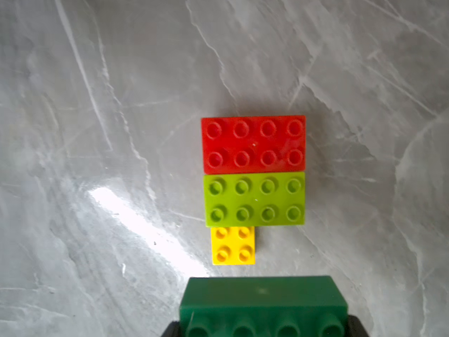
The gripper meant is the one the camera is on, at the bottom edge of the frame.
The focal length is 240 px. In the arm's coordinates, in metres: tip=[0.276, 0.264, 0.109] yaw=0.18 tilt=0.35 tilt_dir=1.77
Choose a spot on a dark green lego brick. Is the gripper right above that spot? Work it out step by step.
Dark green lego brick: pixel (260, 326)
Going straight down, the gripper lands at: (247, 335)
Error right in the image ≈ 0.005 m
Error up in the image ≈ 0.007 m
Image right, in the arm's axes = (cos(yaw), sin(yaw)) = (cos(0.18), sin(0.18)) = (0.984, 0.179)
Image up, in the arm's axes = (-sin(yaw), cos(yaw)) = (-0.179, 0.984)
Move = error right × image right + error up × image up = 0.005 × (0.984, 0.179) + 0.007 × (-0.179, 0.984) = (0.004, 0.008) m
New position = tip + move = (0.276, 0.264) + (0.004, 0.008) = (0.280, 0.272) m
Distance to move = √(0.004² + 0.008²) = 0.009 m
Lined up (within 0.02 m)? 0.009 < 0.02, so yes
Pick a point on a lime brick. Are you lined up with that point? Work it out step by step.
Lime brick: pixel (260, 198)
Going straight down, the gripper lands at: (247, 335)
Error right in the image ≈ 0.007 m
Error up in the image ≈ 0.044 m
Image right, in the arm's axes = (cos(yaw), sin(yaw)) = (cos(0.18), sin(0.18)) = (0.984, 0.179)
Image up, in the arm's axes = (-sin(yaw), cos(yaw)) = (-0.179, 0.984)
Move = error right × image right + error up × image up = 0.007 × (0.984, 0.179) + 0.044 × (-0.179, 0.984) = (-0.001, 0.045) m
New position = tip + move = (0.276, 0.264) + (-0.001, 0.045) = (0.275, 0.309) m
Distance to move = √((-0.001)² + 0.045²) = 0.045 m
Lined up (within 0.02 m)? 0.045 ≥ 0.02, so no
